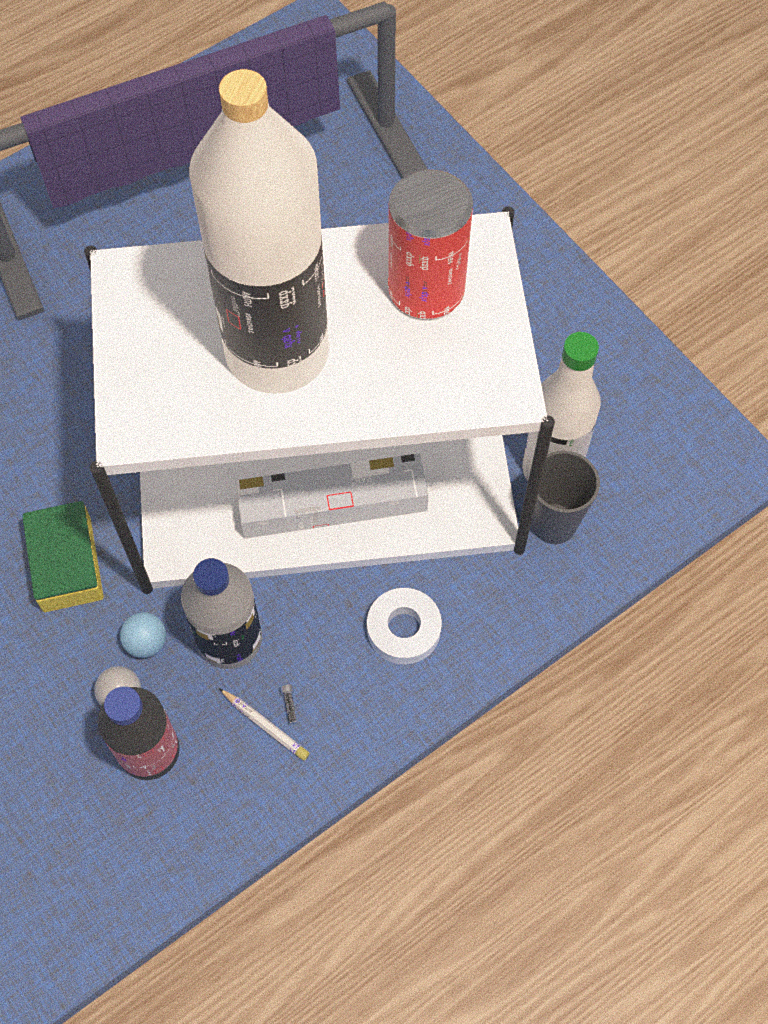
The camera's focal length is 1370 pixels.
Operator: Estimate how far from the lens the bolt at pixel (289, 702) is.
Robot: 4.2 feet.
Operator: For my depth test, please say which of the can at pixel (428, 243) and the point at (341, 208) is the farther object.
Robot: The point at (341, 208).
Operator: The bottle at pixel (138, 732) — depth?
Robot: 3.8 feet.
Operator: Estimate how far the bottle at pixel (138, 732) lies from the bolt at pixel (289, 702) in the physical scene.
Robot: 0.6 feet.
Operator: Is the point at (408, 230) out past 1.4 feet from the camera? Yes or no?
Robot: Yes.
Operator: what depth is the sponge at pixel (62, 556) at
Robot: 4.3 feet.
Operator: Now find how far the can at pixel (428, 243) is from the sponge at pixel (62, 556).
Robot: 1.6 feet.
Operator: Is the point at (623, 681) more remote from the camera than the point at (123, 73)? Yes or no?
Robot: No.
